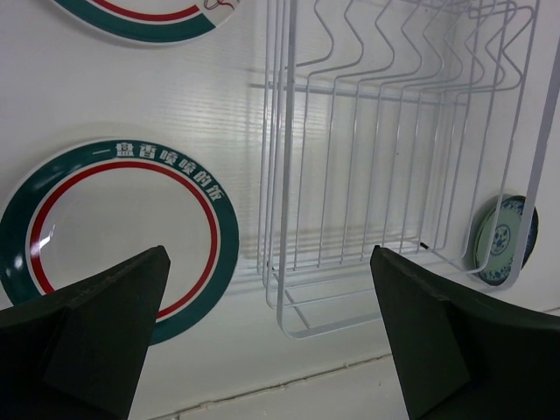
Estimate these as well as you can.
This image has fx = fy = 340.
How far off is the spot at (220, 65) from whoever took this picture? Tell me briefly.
Maybe 12.6 in.
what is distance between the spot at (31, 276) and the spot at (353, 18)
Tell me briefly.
Roughly 15.7 in.
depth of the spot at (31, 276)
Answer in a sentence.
I'd say 11.3 in.
